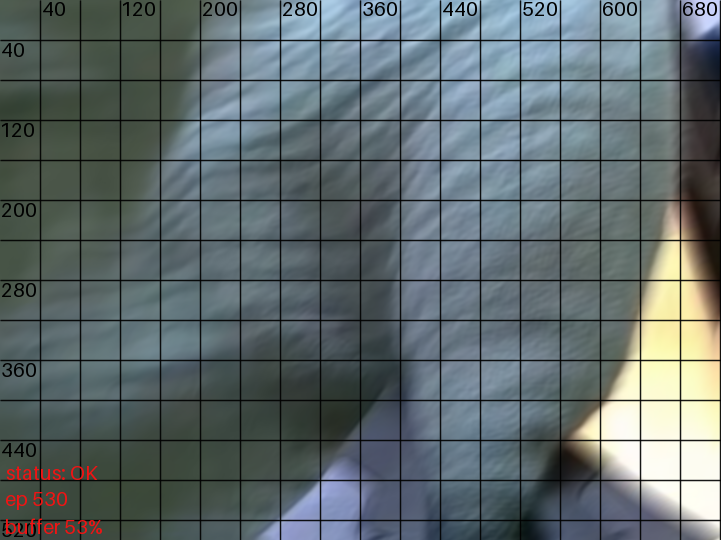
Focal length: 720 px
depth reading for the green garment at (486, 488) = 7.0 centimeters
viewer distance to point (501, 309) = 8.0 centimeters
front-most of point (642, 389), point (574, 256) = point (574, 256)
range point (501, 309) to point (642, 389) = 17.5 centimeters
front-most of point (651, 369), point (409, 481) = point (409, 481)
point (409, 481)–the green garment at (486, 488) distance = 0.8 centimeters
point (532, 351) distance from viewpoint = 7.8 centimeters
